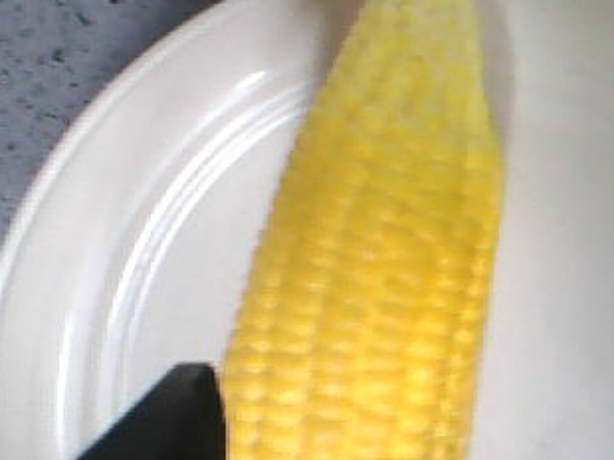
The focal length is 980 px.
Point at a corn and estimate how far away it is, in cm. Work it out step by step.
Location: (353, 353)
Edges: (245, 295), (482, 328)
Size in the image = sqrt((482 - 245)^2 + (328 - 295)^2) = 239 px
Real size ≈ 4.1 cm
Distance = focal length * real size / size in the image = 980 * 4.1 / 239 = 16.8 cm
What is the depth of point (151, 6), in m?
0.218
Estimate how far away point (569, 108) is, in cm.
18.5
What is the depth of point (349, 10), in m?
0.185
